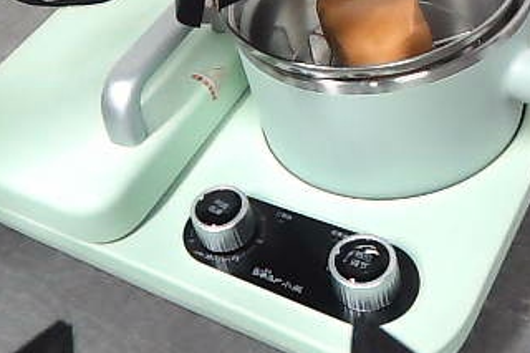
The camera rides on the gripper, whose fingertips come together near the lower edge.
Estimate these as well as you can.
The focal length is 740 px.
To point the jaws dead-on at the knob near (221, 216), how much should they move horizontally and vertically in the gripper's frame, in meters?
right: 0.007; down: 0.097

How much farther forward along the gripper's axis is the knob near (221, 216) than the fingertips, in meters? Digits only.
0.256

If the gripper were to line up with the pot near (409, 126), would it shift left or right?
right

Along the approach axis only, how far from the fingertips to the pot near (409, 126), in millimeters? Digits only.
240

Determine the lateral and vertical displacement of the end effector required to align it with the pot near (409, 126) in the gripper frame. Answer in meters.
right: 0.098; down: 0.042

